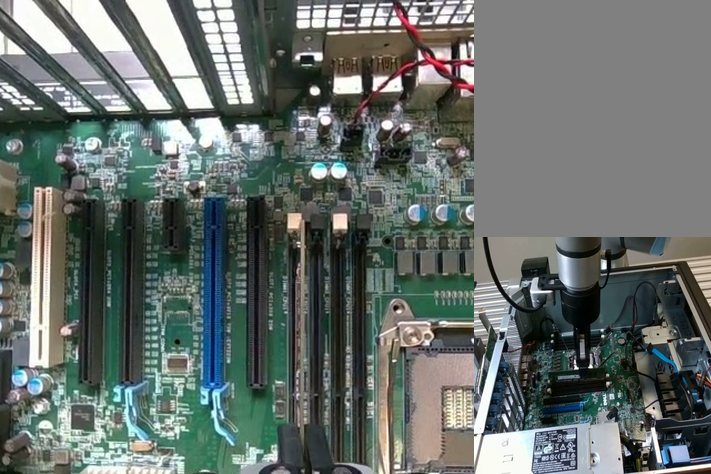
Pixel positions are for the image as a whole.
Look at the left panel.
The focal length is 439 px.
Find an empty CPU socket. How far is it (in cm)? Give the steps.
Pixel: (457, 410)
Edge pixels: (458, 472), (461, 348)
Apparent size = sqrt((461 - 458)^2 + (472 - 348)^2) = 124 px
Real size: about 5.8 cm
Distance from the camera = focal length * real size / apparent size = 439 * 5.8 / 124 = 20.5 cm
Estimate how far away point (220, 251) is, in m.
0.209
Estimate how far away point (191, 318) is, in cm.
21.6
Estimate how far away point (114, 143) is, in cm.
22.3
